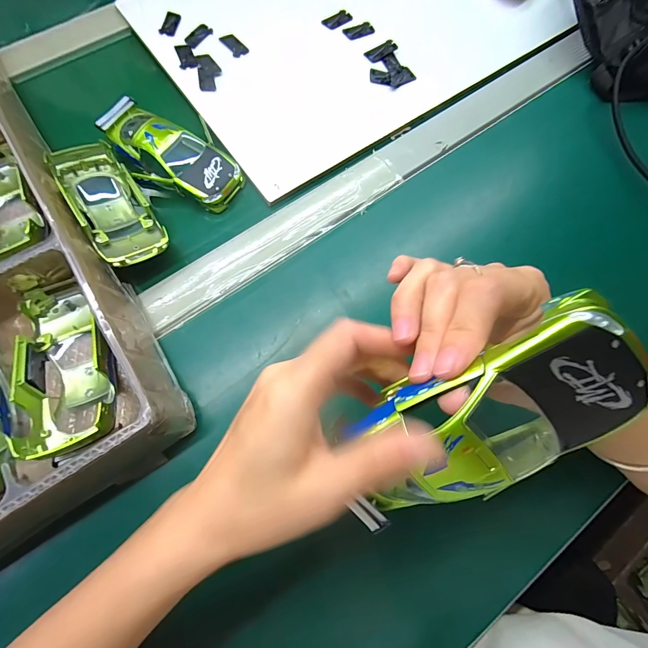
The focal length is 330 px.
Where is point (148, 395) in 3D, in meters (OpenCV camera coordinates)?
(-0.109, 0.045, 0.204)

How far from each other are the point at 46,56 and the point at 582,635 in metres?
0.682

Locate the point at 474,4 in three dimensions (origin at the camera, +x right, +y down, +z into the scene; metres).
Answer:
(0.177, -0.375, 0.386)

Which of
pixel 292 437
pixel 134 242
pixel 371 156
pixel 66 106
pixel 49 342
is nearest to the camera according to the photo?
pixel 292 437

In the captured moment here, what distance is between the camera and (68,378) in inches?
9.67

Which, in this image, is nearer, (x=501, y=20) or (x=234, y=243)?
(x=234, y=243)

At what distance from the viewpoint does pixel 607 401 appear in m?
0.114

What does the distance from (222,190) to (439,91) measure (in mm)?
253

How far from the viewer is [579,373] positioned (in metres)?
0.111

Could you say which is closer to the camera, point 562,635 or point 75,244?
point 562,635

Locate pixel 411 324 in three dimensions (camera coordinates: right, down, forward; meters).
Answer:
(0.038, 0.000, 0.144)

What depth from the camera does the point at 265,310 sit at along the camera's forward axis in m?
0.280

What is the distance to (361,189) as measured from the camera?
1.017 feet

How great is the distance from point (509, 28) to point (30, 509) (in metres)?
0.622

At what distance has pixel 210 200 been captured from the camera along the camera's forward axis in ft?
0.979

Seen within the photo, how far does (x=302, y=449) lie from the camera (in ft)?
0.424

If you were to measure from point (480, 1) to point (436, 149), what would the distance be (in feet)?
0.755

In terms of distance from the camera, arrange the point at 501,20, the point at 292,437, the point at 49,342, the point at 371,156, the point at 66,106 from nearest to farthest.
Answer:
the point at 292,437 → the point at 49,342 → the point at 371,156 → the point at 501,20 → the point at 66,106

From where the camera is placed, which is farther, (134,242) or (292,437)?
(134,242)

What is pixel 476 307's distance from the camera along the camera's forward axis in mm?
131

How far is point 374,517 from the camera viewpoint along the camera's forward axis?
0.157m

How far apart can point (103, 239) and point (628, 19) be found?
0.617 meters

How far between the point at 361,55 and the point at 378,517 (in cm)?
43.6
